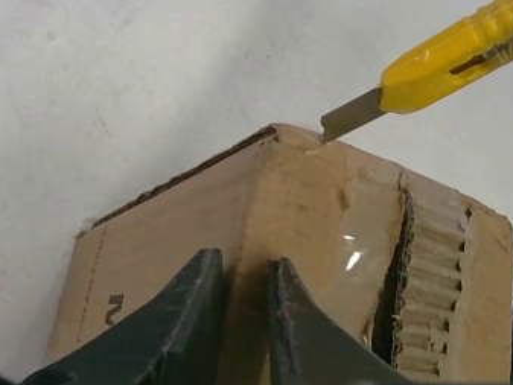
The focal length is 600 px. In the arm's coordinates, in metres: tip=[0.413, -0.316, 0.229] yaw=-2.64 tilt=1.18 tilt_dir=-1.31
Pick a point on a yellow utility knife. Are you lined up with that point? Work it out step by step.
Yellow utility knife: at (495, 28)
Going straight down, the gripper lands at: (243, 268)
Error right in the picture ≈ 0.030 m
Error up in the picture ≈ 0.048 m
Picture right, in the arm's axes = (cos(yaw), sin(yaw)) = (cos(-2.64), sin(-2.64)) = (-0.877, -0.481)
Picture up, in the arm's axes = (-sin(yaw), cos(yaw)) = (0.481, -0.877)
Move = error right * picture right + error up * picture up = 0.030 * (-0.877, -0.481) + 0.048 * (0.481, -0.877) = (-0.003, -0.057) m
Target = tip + move = (0.413, -0.316) + (-0.003, -0.057) = (0.410, -0.373) m
Length of the move = sqrt((-0.003)^2 + (-0.057)^2) = 0.057 m
Lined up (within 0.02 m)? 0.057 >= 0.02, so no
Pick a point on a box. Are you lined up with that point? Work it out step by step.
Box: at (426, 286)
Going straight down, the gripper lands at: (243, 268)
Error right in the picture ≈ 0.057 m
Error up in the picture ≈ -0.002 m
Picture right, in the arm's axes = (cos(yaw), sin(yaw)) = (cos(-2.64), sin(-2.64)) = (-0.877, -0.481)
Picture up, in the arm's axes = (-sin(yaw), cos(yaw)) = (0.481, -0.877)
Move = error right * picture right + error up * picture up = 0.057 * (-0.877, -0.481) + (-0.002) * (0.481, -0.877) = (-0.051, -0.026) m
Target = tip + move = (0.413, -0.316) + (-0.051, -0.026) = (0.362, -0.342) m
Length of the move = sqrt((-0.051)^2 + (-0.026)^2) = 0.057 m
Lined up (within 0.02 m)? 0.057 >= 0.02, so no
